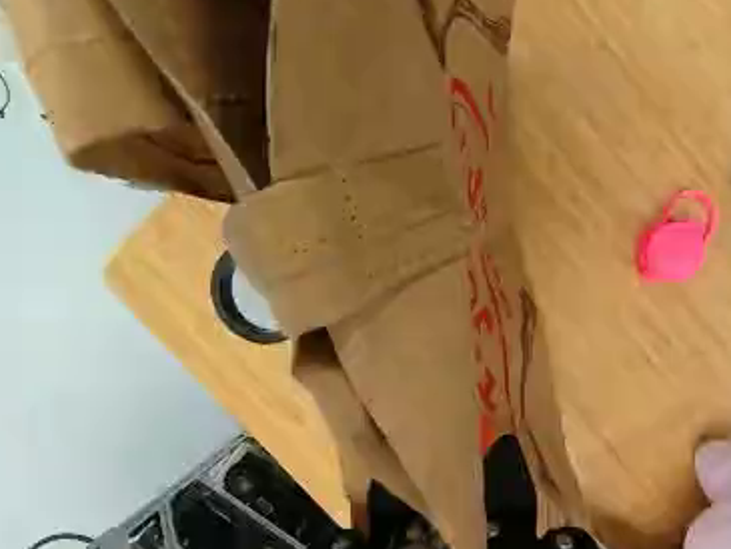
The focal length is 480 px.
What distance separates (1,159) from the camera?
1.255m

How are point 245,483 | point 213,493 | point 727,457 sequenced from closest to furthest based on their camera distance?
point 727,457
point 213,493
point 245,483

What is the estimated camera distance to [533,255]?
0.398m

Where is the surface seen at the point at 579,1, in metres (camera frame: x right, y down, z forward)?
(0.170, -0.217, 0.384)

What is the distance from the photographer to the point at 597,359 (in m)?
0.388

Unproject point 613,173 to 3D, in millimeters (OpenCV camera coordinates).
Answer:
(205, -85, 382)

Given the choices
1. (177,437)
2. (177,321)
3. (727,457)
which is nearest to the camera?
(727,457)

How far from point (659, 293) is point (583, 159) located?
13.2 centimetres

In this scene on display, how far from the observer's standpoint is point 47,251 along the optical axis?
1252 millimetres

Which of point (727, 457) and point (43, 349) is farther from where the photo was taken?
point (43, 349)

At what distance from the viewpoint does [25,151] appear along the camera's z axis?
124.5cm

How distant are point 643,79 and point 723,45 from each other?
0.068 metres

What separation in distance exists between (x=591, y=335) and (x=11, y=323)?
4.421 feet

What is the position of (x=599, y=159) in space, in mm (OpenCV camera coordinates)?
(193, -96, 384)

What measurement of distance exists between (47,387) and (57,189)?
46.6 cm

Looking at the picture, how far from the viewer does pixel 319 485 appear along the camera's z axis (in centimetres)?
44.6

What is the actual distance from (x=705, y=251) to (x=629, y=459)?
0.196 metres

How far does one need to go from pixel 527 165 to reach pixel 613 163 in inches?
2.81

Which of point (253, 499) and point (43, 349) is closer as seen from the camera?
point (253, 499)

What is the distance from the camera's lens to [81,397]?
1.262 meters

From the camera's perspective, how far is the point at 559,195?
392 millimetres

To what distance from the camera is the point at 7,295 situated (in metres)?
1.272
